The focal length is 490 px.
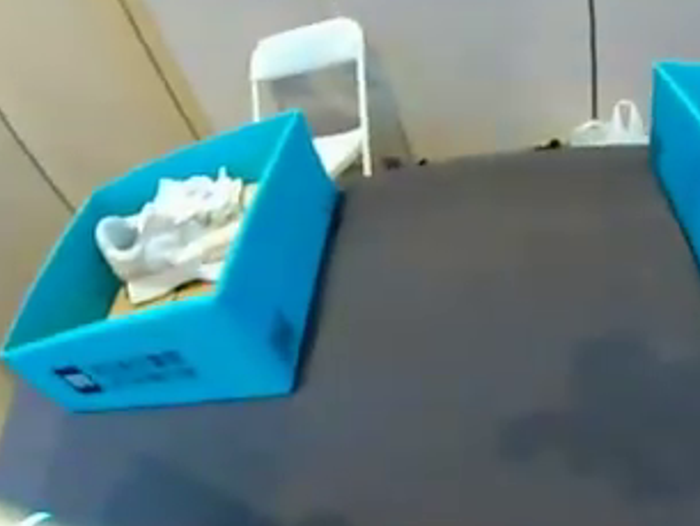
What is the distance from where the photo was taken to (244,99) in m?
1.741

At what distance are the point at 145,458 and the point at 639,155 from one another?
68.7 centimetres

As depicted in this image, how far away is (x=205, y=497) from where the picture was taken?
1.324ft

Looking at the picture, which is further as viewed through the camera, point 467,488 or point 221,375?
point 221,375

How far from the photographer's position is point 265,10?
1.468 metres

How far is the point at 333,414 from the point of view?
41.5 cm

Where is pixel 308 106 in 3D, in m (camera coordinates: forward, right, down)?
(1.722, -0.169, -0.578)

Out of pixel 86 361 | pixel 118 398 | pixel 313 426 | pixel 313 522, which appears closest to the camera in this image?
pixel 313 522

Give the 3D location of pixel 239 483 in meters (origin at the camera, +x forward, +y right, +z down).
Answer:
(0.401, -0.108, 0.192)

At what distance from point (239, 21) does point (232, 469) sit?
1.532 m

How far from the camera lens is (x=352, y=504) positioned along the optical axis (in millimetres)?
350

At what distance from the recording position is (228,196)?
1.876 feet

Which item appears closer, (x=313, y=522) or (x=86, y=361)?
(x=313, y=522)

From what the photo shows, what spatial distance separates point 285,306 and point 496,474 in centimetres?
25.0

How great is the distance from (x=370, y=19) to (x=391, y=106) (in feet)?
1.136

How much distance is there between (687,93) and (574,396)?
38.7cm

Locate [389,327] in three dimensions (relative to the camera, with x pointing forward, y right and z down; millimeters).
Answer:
(463, 38, 62)

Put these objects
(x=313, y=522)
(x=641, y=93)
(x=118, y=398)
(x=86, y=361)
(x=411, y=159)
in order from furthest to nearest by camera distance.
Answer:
(x=411, y=159)
(x=641, y=93)
(x=118, y=398)
(x=86, y=361)
(x=313, y=522)

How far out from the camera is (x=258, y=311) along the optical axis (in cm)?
41.4

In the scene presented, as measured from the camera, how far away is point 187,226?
0.570 metres

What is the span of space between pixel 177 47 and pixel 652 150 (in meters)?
1.654

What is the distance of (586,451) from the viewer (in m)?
0.311

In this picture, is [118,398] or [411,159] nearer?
[118,398]
